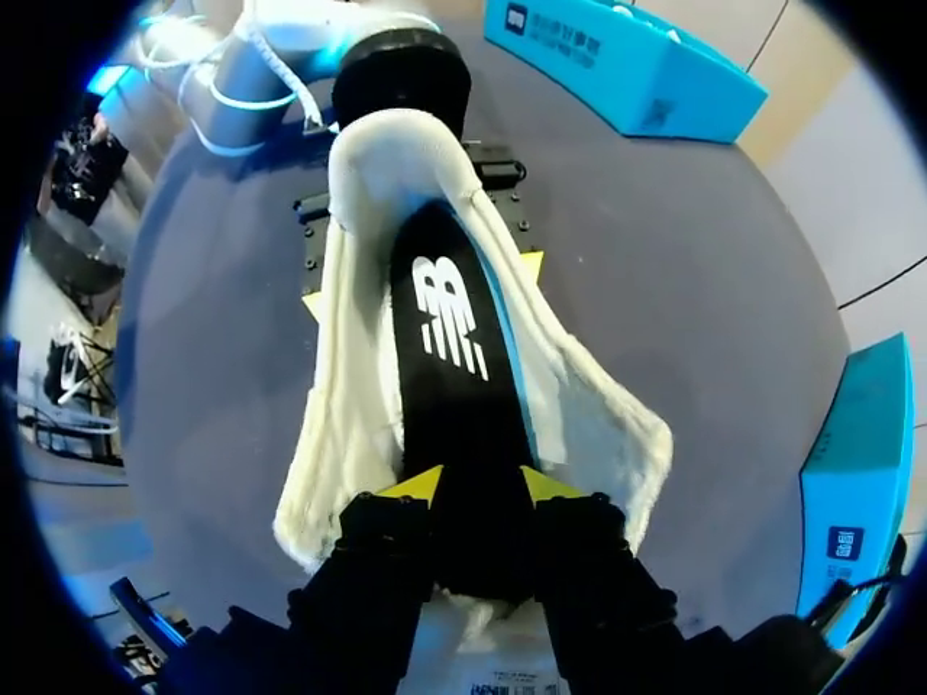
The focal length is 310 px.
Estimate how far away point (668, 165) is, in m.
0.24
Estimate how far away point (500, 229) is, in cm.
9.4
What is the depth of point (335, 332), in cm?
9.0
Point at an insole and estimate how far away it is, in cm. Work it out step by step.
Position in the image: (461, 409)
Edge pixels: (403, 407), (517, 399)
Apparent size = sqrt((517 - 403)^2 + (407 - 399)^2) = 114 px
True size ≈ 4.8 cm
Depth = focal length * true size / apparent size = 310 * 4.8 / 114 = 13.1 cm
